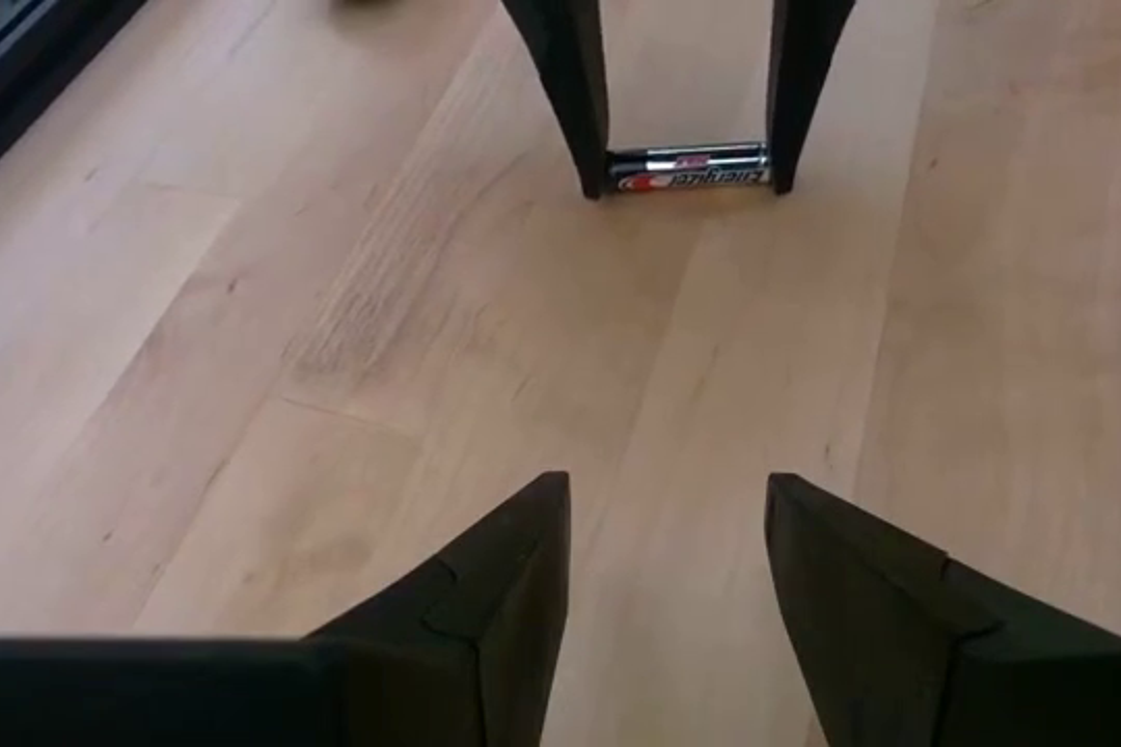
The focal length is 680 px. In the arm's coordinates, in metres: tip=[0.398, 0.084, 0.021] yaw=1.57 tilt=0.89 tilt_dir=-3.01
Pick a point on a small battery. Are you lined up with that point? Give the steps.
Small battery: pixel (731, 164)
Where the gripper would land if it went straight down: (694, 544)
Gap right in the image ≈ 0.016 m
Gap up in the image ≈ 0.096 m
Image right, in the arm's axes = (cos(yaw), sin(yaw)) = (cos(1.57), sin(1.57)) = (0.001, 1.000)
Image up, in the arm's axes = (-sin(yaw), cos(yaw)) = (-1.000, 0.001)
Move = gap right * image right + gap up * image up = 0.016 * (0.001, 1.000) + 0.096 * (-1.000, 0.001) = (-0.096, 0.016) m
Target = tip + move = (0.398, 0.084) + (-0.096, 0.016) = (0.302, 0.100) m
Length of the move = sqrt((-0.096)^2 + 0.016^2) = 0.097 m
Lined up (within 0.02 m)? 0.097 >= 0.02, so no
